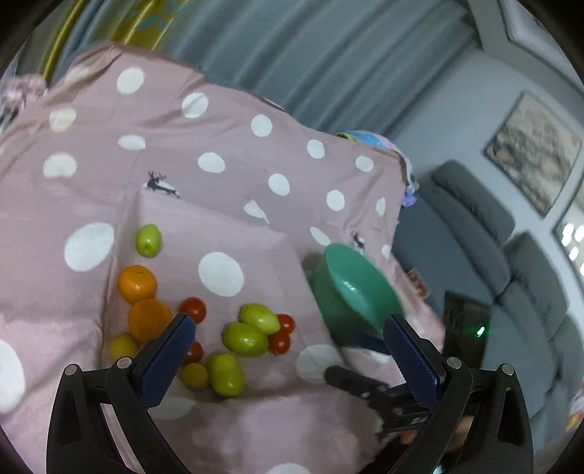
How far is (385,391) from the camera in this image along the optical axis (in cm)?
13.2

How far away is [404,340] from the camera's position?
0.083 m

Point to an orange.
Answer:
(149, 320)

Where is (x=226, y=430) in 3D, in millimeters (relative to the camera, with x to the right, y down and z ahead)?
(-55, 159, 143)

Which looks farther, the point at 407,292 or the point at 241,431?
the point at 407,292

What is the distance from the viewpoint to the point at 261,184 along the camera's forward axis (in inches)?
22.44

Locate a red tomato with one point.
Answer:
(192, 352)

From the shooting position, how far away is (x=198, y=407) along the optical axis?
142mm

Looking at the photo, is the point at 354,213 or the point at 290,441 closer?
the point at 290,441

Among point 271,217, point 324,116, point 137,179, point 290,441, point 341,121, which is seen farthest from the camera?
point 341,121

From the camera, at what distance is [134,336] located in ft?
0.519

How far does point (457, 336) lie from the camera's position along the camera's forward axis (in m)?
0.133

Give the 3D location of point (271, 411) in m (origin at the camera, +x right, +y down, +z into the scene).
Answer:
(-0.018, 0.161, 0.181)

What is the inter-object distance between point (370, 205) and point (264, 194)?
38.8 centimetres

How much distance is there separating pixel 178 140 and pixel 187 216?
10.83 inches

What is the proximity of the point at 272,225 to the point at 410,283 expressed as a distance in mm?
584

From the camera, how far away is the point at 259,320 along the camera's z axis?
0.843 feet

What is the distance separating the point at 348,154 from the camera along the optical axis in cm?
72.8

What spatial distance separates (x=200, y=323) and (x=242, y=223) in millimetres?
191
